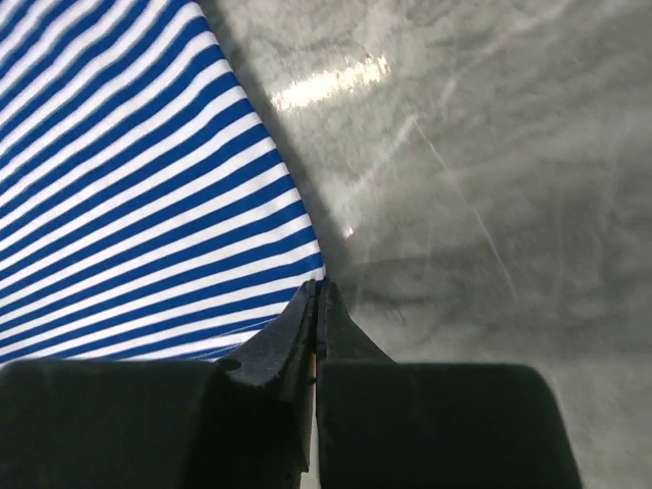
**Question:** Which object lies further away from the lens, point 629,287 or point 166,336?
**Answer:** Point 166,336

**Question:** Which object lies further away from the lens, point 633,97 or point 296,132?
**Answer:** Point 296,132

**Question:** Which object lies further away from the lens, point 124,301 or point 344,295?
**Answer:** Point 124,301

**Question:** How far are point 444,125 and point 633,97 from each other, in millimetres? Roughly is fine.
**Answer:** About 48mm

**Question:** Checking: how far is point 444,125 from my camera right now, in millimetres? Roughly is fine.
**Answer:** About 121mm

**Question:** Work out how far point 124,301 is from point 296,132. Answer in millimetres. Roughly is fine.
**Answer:** About 122mm

